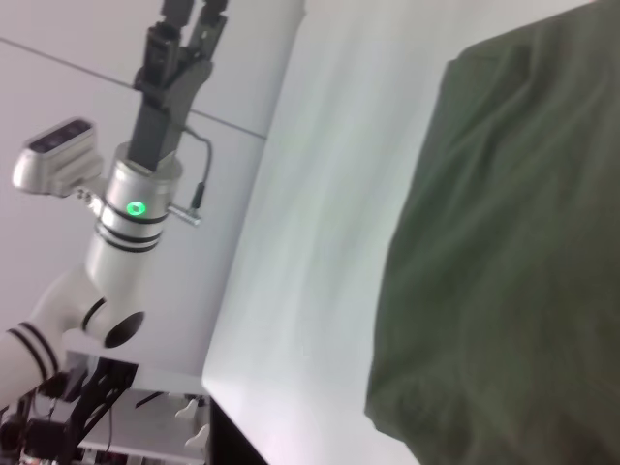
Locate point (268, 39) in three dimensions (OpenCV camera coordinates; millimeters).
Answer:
(-78, -327, 982)

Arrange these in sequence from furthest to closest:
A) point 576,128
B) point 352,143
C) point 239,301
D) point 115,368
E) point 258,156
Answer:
point 115,368
point 258,156
point 239,301
point 352,143
point 576,128

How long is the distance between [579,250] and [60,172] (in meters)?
0.41

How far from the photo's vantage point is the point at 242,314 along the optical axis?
2.601 feet

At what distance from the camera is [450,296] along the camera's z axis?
1.089ft

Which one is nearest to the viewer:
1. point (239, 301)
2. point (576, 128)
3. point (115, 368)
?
point (576, 128)

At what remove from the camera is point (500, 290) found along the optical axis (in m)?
0.29

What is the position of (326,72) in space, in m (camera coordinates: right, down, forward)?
(0.014, -0.209, 0.752)

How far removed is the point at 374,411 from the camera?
1.228 ft

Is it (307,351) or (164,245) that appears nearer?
(307,351)

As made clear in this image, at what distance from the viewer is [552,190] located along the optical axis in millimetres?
266

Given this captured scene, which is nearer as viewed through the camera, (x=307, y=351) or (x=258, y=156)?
(x=307, y=351)

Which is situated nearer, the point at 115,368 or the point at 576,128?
the point at 576,128

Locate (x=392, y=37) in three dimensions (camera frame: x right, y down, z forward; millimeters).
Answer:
(77, -198, 590)

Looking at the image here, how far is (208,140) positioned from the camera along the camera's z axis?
3.016ft

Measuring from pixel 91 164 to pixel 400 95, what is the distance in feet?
0.93

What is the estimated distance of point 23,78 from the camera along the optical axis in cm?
84.7

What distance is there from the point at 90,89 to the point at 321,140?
39.9cm

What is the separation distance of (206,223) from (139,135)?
47.6cm

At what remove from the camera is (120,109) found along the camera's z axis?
897 mm

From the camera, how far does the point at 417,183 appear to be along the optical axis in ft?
1.26

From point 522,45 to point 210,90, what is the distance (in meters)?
0.70

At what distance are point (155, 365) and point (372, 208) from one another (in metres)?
0.53
